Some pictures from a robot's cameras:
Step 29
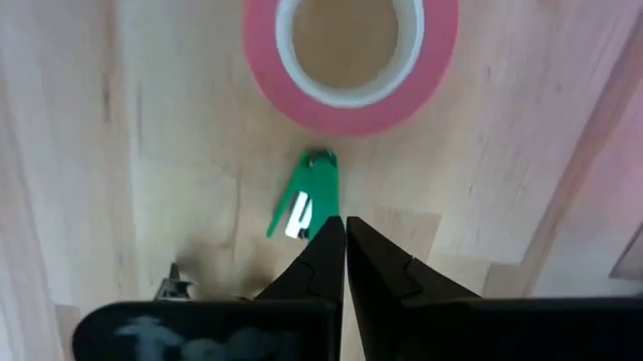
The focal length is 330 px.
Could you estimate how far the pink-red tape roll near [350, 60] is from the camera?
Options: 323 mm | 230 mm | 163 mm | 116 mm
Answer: 116 mm
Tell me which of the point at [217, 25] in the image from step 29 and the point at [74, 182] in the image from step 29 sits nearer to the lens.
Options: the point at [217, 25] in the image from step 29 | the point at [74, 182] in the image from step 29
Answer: the point at [217, 25] in the image from step 29
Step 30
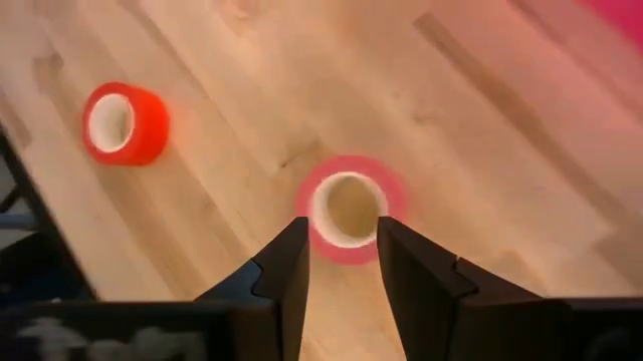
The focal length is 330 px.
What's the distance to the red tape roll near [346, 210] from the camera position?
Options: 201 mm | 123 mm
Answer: 201 mm
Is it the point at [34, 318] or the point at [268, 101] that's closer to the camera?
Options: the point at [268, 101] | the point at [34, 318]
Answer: the point at [34, 318]
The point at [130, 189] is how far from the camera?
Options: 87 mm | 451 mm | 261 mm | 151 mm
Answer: 261 mm
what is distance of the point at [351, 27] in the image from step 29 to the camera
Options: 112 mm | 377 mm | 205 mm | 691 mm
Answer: 112 mm
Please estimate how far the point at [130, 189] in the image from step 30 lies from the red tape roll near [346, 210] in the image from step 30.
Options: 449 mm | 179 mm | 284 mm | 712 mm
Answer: 179 mm
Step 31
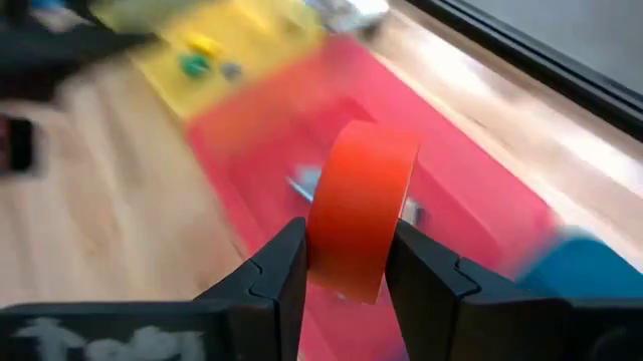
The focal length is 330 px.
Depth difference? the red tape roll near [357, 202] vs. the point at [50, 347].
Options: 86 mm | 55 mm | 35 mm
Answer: 55 mm
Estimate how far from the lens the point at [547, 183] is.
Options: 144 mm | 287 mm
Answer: 287 mm
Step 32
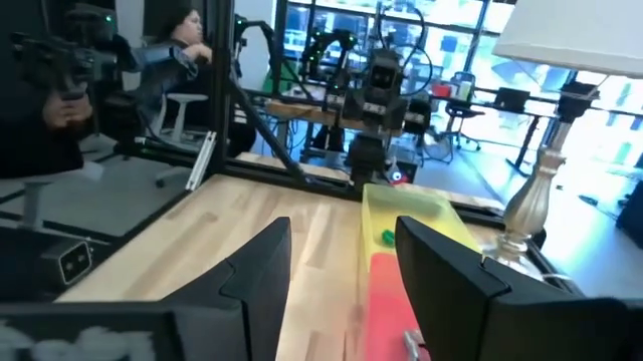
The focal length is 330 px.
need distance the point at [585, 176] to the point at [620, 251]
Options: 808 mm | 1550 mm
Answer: 1550 mm
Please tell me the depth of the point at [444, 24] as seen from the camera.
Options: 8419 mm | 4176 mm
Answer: 4176 mm
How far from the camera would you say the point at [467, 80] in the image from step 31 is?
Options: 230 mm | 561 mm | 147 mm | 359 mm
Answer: 359 mm
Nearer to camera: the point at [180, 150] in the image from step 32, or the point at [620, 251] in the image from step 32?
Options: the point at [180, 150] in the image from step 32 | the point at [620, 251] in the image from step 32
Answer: the point at [180, 150] in the image from step 32
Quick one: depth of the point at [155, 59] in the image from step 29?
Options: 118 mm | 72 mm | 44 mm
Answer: 118 mm
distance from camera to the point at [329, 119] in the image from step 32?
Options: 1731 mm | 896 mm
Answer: 1731 mm
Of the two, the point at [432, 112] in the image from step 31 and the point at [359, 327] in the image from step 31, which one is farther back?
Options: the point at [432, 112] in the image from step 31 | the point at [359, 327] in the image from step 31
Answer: the point at [432, 112] in the image from step 31
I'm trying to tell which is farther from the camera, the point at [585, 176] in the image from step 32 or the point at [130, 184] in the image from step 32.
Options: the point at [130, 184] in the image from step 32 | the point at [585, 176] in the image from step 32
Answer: the point at [585, 176] in the image from step 32
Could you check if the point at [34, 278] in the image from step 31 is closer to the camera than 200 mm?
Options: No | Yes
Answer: No
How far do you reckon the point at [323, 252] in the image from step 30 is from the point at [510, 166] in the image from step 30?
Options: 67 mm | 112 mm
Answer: 112 mm
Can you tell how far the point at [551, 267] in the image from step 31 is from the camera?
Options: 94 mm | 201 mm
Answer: 201 mm
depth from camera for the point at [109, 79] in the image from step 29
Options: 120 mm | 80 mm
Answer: 120 mm
